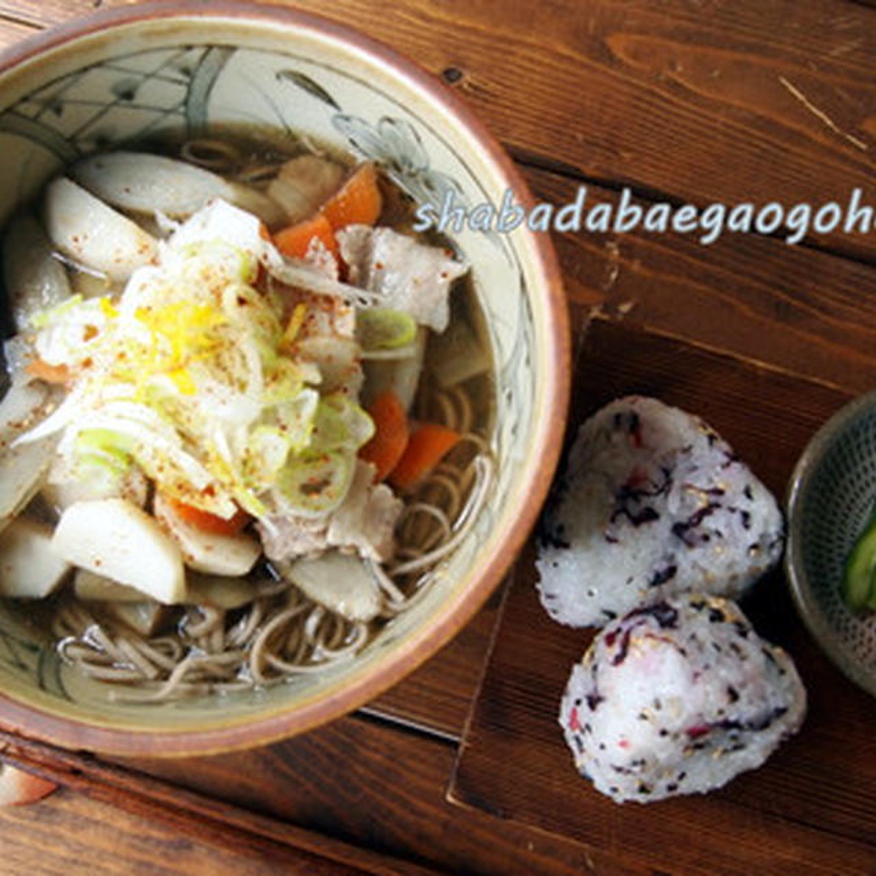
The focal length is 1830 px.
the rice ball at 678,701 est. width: 71 millimeters.
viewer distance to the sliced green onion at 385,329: 553 millimeters.
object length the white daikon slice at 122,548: 41 millimeters.
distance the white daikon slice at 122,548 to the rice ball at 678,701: 169 millimeters.
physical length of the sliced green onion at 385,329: 18 millimeters.
